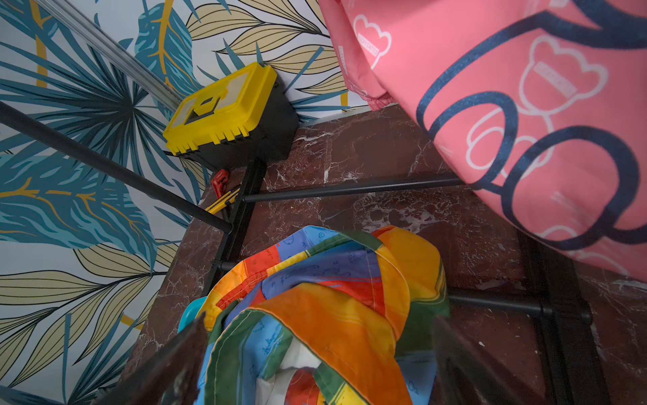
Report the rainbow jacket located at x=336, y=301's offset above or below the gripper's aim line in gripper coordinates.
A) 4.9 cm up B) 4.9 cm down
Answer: B
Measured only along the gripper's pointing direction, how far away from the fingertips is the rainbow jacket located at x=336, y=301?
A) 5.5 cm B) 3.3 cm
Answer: A
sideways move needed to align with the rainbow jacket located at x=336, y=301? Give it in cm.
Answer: 1.2 cm right
